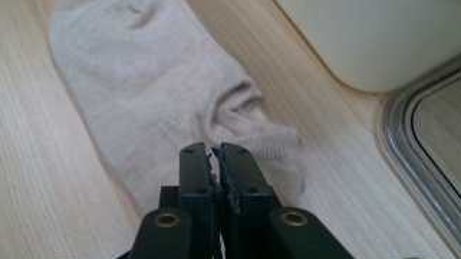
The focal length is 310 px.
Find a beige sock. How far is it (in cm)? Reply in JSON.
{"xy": [167, 95], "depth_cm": 17.1}
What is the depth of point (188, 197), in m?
0.07
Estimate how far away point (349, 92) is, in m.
0.17
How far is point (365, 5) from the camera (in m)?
0.12
